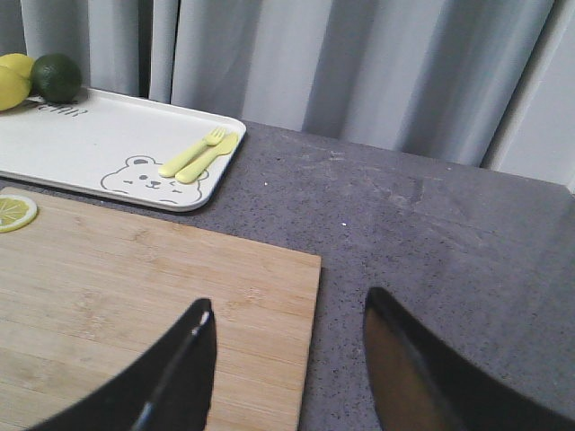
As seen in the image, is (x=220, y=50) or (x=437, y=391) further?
(x=220, y=50)

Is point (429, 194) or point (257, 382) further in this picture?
point (429, 194)

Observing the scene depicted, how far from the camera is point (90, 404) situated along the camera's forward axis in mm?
69

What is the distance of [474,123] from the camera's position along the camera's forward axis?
72.3cm

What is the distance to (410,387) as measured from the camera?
70mm

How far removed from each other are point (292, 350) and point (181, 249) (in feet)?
0.480

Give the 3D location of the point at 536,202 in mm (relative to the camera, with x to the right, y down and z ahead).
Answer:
(367, -4, 649)

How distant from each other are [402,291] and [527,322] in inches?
4.77

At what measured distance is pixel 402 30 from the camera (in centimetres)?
66.4

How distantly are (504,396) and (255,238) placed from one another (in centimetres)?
41.1

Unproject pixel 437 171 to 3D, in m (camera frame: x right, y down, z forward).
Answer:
(0.237, -0.051, 0.686)

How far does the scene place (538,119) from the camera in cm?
66.9

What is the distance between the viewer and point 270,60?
71.7cm

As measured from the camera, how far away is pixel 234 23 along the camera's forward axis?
2.313 feet

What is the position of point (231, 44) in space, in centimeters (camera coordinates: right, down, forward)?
(-8.7, -26.2, 72.3)

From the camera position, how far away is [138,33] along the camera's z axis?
28.27 inches

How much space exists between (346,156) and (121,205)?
13.62 inches

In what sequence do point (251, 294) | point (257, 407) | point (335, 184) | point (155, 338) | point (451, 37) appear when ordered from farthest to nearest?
point (451, 37), point (335, 184), point (251, 294), point (155, 338), point (257, 407)

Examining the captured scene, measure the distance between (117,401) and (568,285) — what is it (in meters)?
0.543

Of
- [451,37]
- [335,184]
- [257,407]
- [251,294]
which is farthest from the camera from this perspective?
[451,37]

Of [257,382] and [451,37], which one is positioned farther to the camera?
[451,37]

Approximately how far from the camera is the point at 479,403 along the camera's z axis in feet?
0.213

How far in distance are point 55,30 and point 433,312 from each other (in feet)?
2.354
